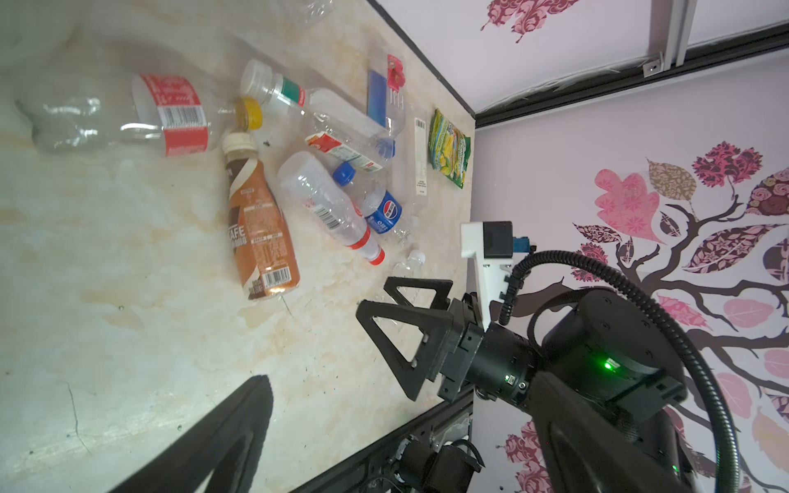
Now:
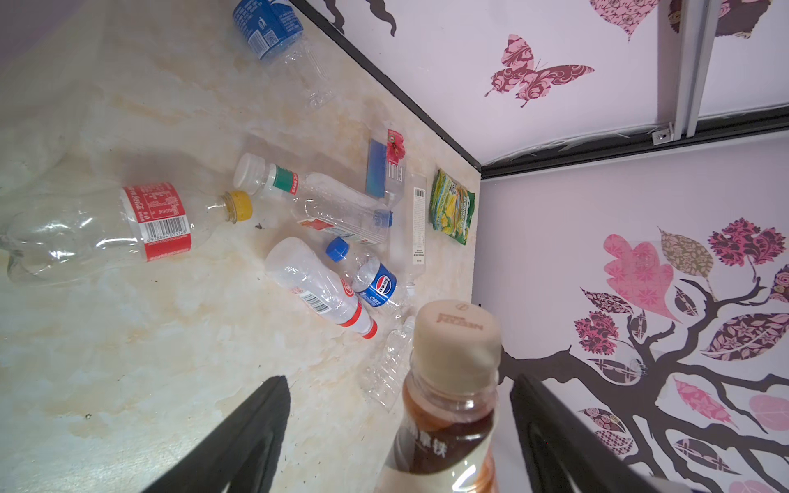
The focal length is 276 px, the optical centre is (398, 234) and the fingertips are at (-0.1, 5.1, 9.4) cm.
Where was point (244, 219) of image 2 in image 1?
[255, 127]
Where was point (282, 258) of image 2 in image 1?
[295, 169]
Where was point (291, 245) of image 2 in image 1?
[303, 156]
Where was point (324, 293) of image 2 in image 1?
[334, 209]
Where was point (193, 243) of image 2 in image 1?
[209, 141]
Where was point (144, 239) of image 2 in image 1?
[164, 125]
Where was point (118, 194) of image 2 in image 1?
[130, 82]
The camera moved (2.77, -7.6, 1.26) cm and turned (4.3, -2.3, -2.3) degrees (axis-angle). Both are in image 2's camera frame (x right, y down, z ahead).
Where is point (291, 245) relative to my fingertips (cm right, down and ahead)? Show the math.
Same point in image 1: (303, 156)
Lens distortion: small, but non-square pixels can throw off triangulation
Depth by eye ≈ 31.8 cm
Right of the camera ≈ -12.5 cm
Down from the camera ≈ 1.1 cm
Offset = (right, down, depth) - fingertips = (-12.5, 1.1, 31.8) - (-0.1, 5.1, 9.4) = (-12.4, -4.0, 22.4) cm
Between the fingers? no
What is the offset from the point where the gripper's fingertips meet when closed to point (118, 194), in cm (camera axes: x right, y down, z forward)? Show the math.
Same point in image 1: (130, 82)
Lens distortion: small
Without the rotation = (130, 82) rotated by (-4.3, 2.3, 2.3) degrees = (165, 103)
Disparity in y = 103 - 194 = -91 px
Pixels from centre = 103 - 234 = -131 px
Depth = (focal length × move down - pixels from centre × move ahead) / disparity = (276 × (-7.6) - (-131) × 1.26) / (-91) = (-2097.6 - (-165.06)) / (-91) = -1932.54 / (-91) = 21.2 cm
Right of the camera ≈ -21.7 cm
Down from the camera ≈ -2.9 cm
Offset = (right, down, depth) - fingertips = (-21.7, -2.9, 21.2) - (-0.1, 5.1, 9.4) = (-21.6, -8.0, 11.8) cm
Between the fingers? no
